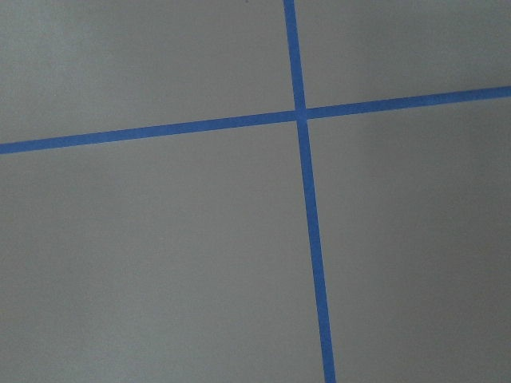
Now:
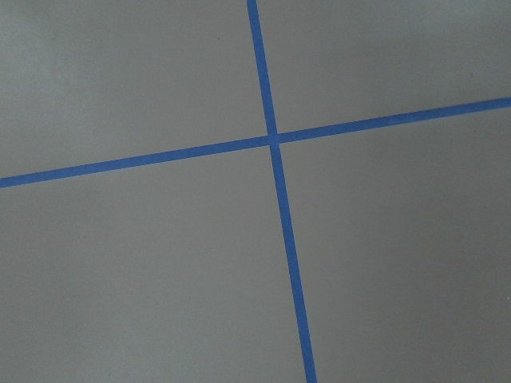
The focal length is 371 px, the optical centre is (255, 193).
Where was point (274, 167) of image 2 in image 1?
[300, 145]
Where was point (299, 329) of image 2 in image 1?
[318, 317]
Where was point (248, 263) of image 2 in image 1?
[268, 246]
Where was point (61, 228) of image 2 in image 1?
[69, 200]
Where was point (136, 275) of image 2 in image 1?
[148, 253]
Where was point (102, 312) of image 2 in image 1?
[110, 290]
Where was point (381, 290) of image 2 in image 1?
[407, 280]
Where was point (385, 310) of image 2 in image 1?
[410, 302]
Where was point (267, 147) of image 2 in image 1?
[294, 122]
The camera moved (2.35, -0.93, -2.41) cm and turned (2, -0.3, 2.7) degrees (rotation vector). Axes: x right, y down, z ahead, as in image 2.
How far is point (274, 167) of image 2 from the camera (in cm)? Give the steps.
In image 1: (300, 145)
Lens distortion: small
Corrected for the turn = (300, 145) rotated by (-2, 0.3, -2.7) degrees = (300, 156)
Disparity in x = 300 - 274 = 26 px
Pixels from centre = 300 - 255 = 45 px
Depth = (focal length * move right - pixels from centre * move ahead) / disparity = (371 * 2.35 - 45 * (-2.41)) / 26 = (871.85 - (-108.45)) / 26 = 980.3 / 26 = 37.7 cm
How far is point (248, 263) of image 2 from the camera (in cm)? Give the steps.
In image 1: (268, 246)
Lens distortion: small
Corrected for the turn = (268, 246) rotated by (-2, 0.3, -2.7) degrees = (273, 259)
Disparity in x = 273 - 248 = 25 px
Pixels from centre = 273 - 255 = 18 px
Depth = (focal length * move right - pixels from centre * move ahead) / disparity = (371 * 2.35 - 18 * (-2.41)) / 25 = (871.85 - (-43.38)) / 25 = 915.23 / 25 = 36.6 cm
